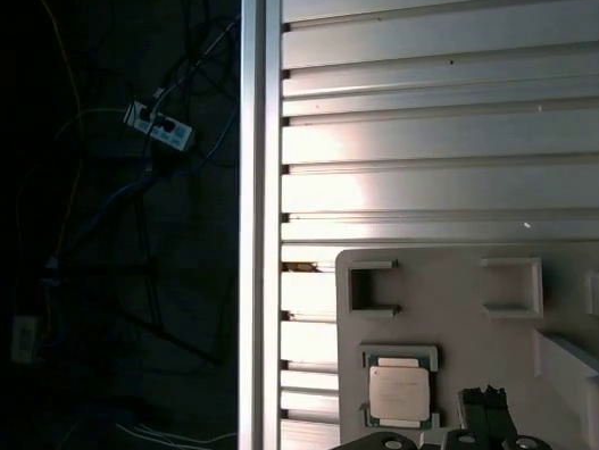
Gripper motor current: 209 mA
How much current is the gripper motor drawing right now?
The gripper motor is drawing 209 mA.

please estimate depth for the grey plastic tray located at (451, 294)
(Unit: feet) Number only.
1.0

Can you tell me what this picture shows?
A grey tray holding a square metal-topped chip sits on a ridged metal surface, with gripper fingers at the bottom edge and a dark floor with cables and a power strip off to the left.

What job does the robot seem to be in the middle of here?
Handling a computer chip in a tray

